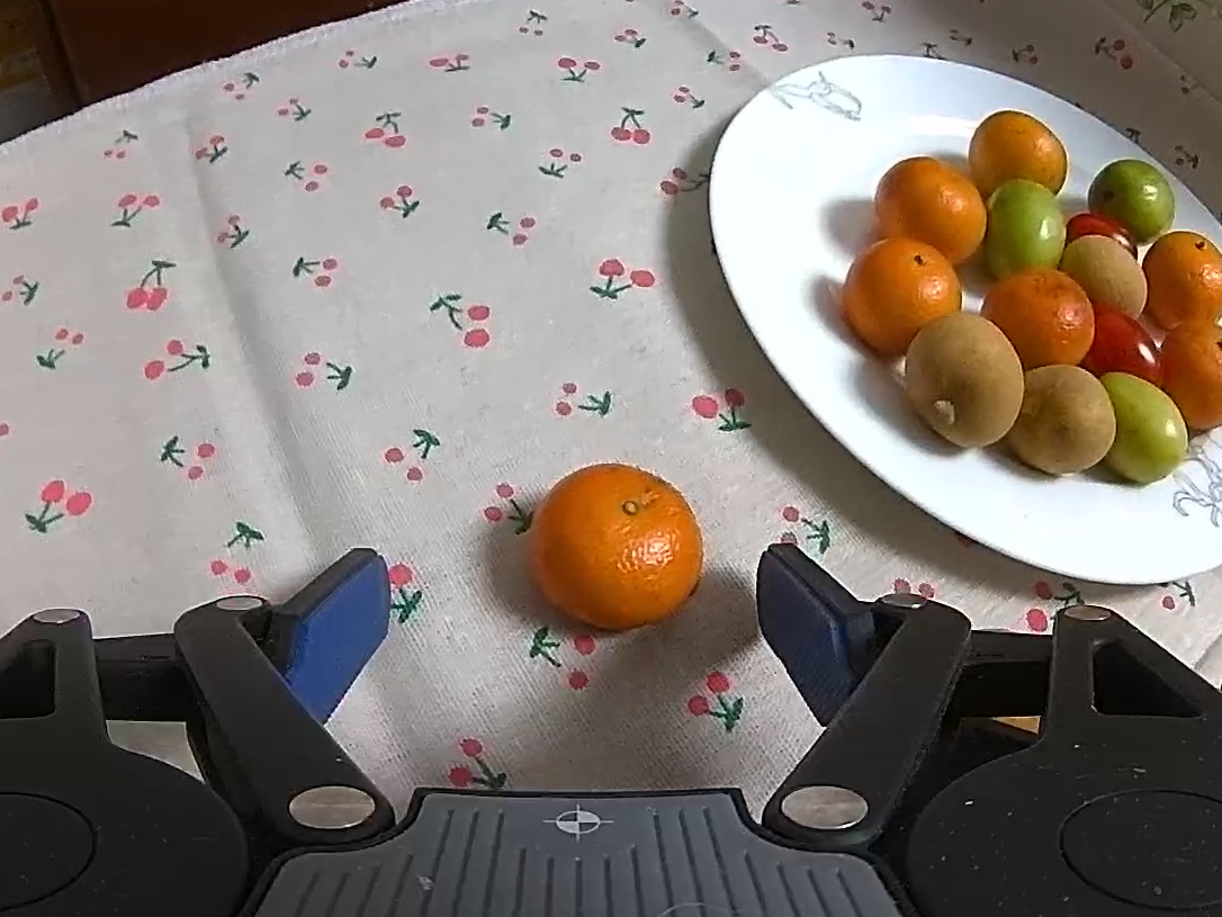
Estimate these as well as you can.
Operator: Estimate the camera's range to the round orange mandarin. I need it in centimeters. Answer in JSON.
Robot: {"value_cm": 14.9}
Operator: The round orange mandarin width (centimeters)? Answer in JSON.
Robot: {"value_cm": 3.3}
